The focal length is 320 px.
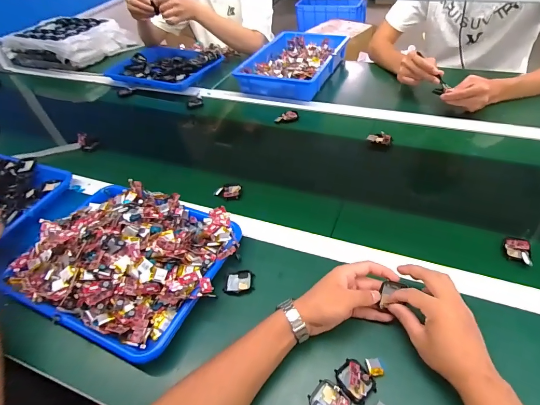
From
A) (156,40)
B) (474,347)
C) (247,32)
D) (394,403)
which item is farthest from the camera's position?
(156,40)

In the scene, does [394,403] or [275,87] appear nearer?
[394,403]

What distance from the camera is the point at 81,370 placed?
0.477 m

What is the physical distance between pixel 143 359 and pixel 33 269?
24.5cm

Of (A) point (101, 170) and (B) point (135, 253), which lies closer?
(B) point (135, 253)

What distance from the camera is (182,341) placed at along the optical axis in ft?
1.579

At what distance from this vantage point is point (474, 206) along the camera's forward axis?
1137mm

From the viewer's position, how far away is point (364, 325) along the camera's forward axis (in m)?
0.435

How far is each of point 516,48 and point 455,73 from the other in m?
0.166

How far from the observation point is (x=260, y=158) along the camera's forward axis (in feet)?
5.082

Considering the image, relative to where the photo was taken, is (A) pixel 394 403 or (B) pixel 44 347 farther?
(B) pixel 44 347

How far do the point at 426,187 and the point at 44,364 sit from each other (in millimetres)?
1217

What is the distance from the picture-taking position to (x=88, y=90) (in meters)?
1.214

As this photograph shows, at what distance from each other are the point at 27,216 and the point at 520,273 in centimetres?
87.3

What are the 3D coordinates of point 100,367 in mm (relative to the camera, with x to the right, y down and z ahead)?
(-238, 237, 488)

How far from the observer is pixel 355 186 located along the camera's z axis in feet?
4.366

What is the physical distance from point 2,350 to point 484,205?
52.15 inches

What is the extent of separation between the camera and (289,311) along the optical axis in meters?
0.403

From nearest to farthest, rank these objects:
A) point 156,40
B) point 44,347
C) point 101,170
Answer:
1. point 44,347
2. point 101,170
3. point 156,40

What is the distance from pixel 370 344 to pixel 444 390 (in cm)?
9.8

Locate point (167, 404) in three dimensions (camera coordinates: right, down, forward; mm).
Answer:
(-105, 211, 349)

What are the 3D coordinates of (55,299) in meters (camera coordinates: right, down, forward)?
(-0.304, 0.140, 0.499)

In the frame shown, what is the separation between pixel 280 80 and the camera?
2.851ft
